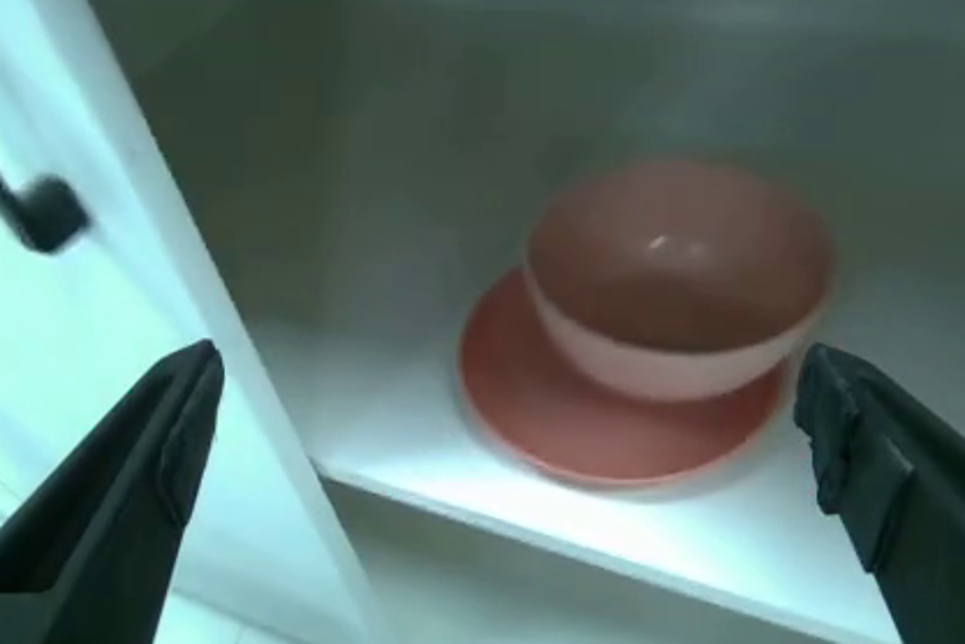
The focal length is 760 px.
So in this shot, is the bowl at (679,267) right or left of the black handle? Answer: Right
is the bowl at (679,267) farther from the camera than the black handle or closer? one word please Answer: Farther
Please say whether the bowl at (679,267) is narrow enough for gripper fingers that open to 0.056 metres. Answer: Nope
